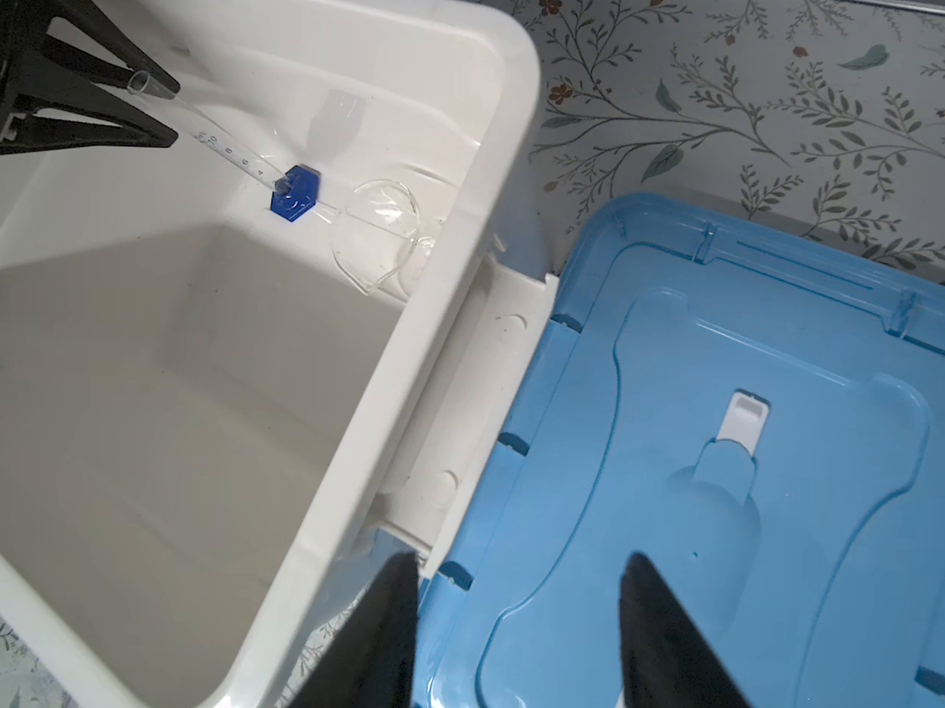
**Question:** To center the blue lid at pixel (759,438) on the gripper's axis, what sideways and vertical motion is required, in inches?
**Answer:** right 5.1in, down 3.8in

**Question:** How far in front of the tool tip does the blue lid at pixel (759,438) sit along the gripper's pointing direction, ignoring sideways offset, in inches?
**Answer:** approximately 5.6in

